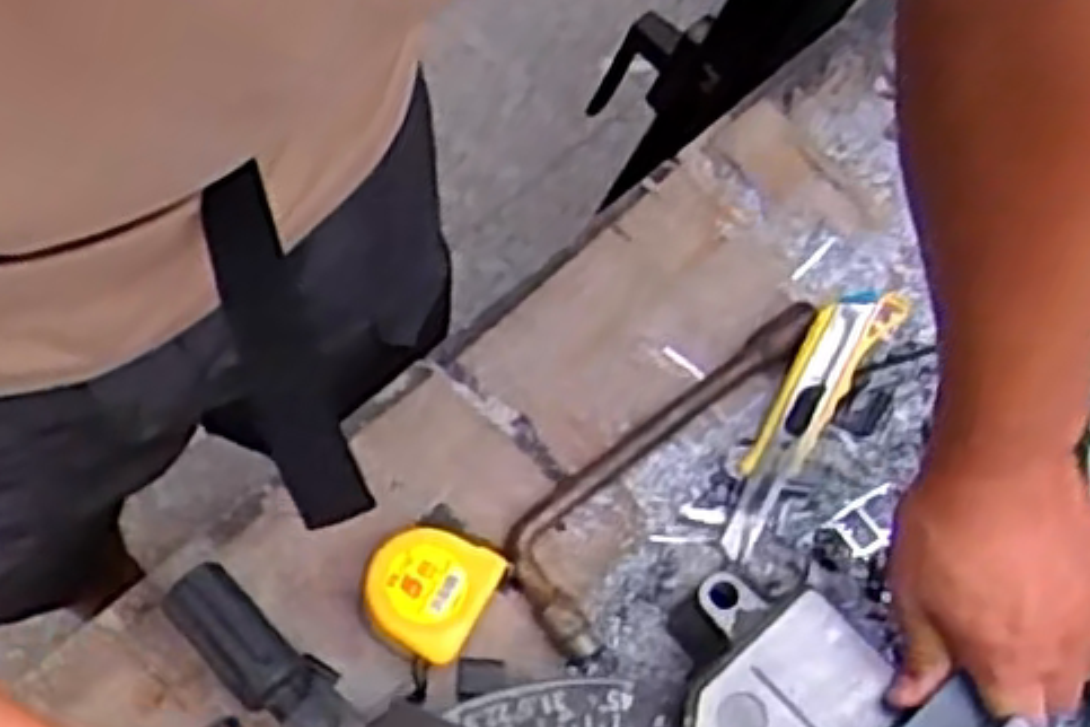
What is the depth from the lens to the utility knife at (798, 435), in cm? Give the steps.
Edge pixels: (894, 292), (722, 551)
Actual span parallel to the image plane ≈ 18.3 cm
Span in pixels = sqrt((894 - 722)^2 + (551 - 292)^2) = 311 px
Focal length ≈ 1360 px
Distance = focal length * actual span / span in pixels = 1360 * 18.3 / 311 = 80.0 cm
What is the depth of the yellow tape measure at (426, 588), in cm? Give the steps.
Edge pixels: (462, 535), (397, 650)
Actual span parallel to the image plane ≈ 7.3 cm
Span in pixels = sqrt((462 - 397)^2 + (650 - 535)^2) = 132 px
Distance = focal length * actual span / span in pixels = 1360 * 7.3 / 132 = 75.2 cm
